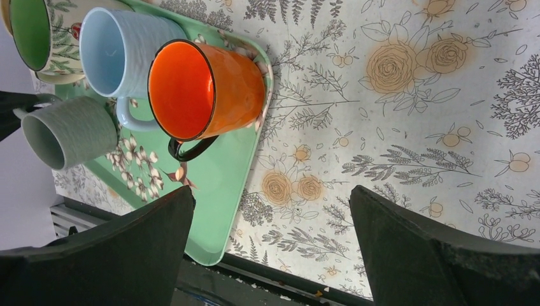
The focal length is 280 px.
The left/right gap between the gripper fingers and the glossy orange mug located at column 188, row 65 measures 3.3 inches left.
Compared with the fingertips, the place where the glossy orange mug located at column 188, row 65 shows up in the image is higher.
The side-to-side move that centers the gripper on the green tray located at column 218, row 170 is 2.7 inches left.
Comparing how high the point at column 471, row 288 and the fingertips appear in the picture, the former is lower.
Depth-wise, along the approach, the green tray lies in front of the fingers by 5.2 inches.
